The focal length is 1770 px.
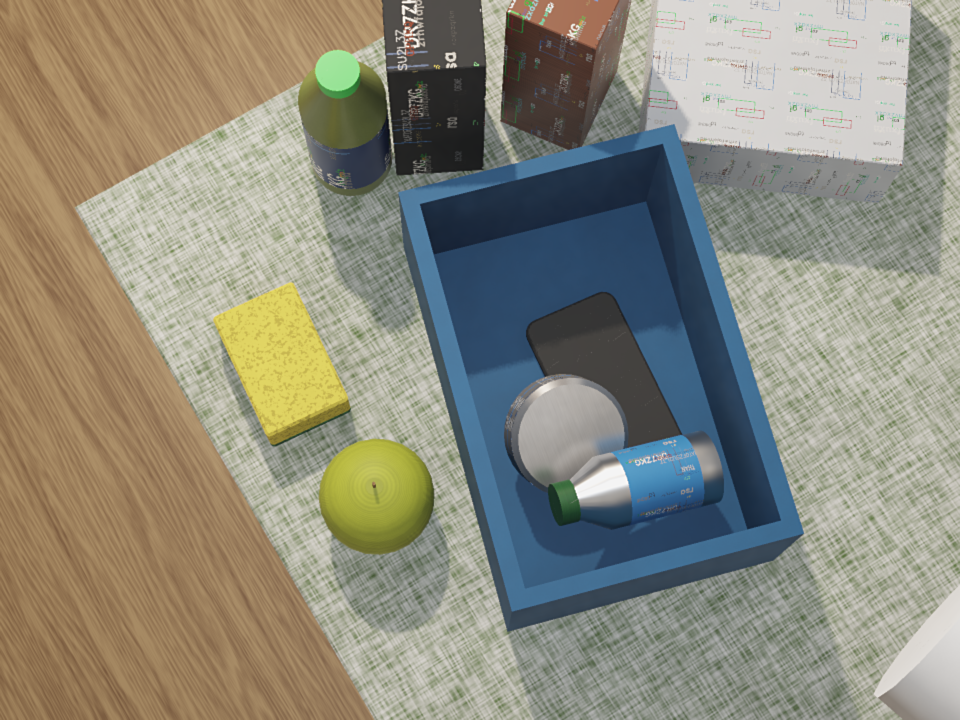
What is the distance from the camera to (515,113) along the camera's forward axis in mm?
1341

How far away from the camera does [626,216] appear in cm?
134.7

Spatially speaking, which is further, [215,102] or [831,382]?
[215,102]

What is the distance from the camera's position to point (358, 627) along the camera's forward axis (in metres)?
1.268

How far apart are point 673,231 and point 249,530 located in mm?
889

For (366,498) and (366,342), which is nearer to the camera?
(366,498)

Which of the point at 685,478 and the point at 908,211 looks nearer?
the point at 685,478

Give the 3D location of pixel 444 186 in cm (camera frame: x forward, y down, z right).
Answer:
(122.8, -12.0, -2.5)

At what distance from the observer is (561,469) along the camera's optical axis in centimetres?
124.7

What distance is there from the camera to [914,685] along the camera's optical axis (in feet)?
2.624

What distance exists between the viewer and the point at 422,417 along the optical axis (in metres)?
1.308

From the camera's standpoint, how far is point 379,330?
132.5 cm

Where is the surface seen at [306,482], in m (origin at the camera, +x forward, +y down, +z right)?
(1.295, 0.090, -0.127)

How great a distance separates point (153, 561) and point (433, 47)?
0.996m

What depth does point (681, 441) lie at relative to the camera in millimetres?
1227

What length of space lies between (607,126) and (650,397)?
0.723 ft

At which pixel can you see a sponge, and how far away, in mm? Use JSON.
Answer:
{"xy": [282, 364], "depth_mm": 1278}

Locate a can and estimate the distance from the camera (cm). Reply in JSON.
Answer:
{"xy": [562, 428], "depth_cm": 124.4}

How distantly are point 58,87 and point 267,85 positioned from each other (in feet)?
0.834
